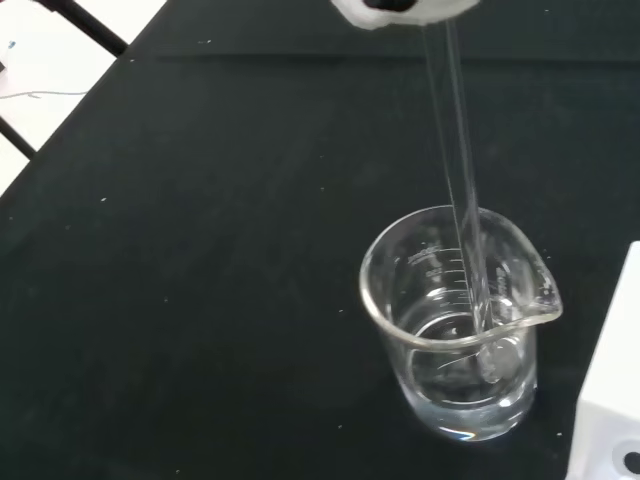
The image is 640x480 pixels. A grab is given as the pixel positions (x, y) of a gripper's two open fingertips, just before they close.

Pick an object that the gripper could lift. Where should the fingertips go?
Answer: [[353, 326], [569, 294]]

